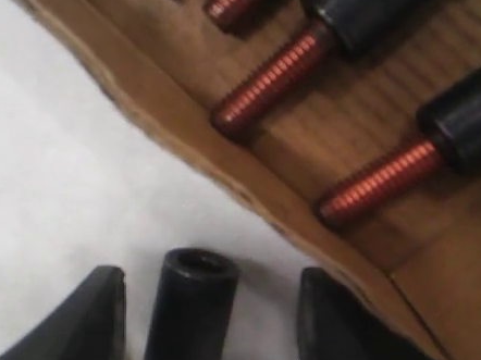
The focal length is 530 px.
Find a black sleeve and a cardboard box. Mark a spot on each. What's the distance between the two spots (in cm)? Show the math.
Black sleeve: pixel (188, 333), depth ≈ 12.1 cm
Cardboard box: pixel (478, 278), depth ≈ 10.6 cm
Gap across the image ≈ 6.0 cm
Depth gap = 12.1 - 10.6 = 1.5 cm
Straight-line distance = sqrt(gap across the image^2 + depth gap^2) = sqrt(6.0^2 + 1.5^2) = 6.2 cm
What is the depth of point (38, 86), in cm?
13.0
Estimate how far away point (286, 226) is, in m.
0.099
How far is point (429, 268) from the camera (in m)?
0.119
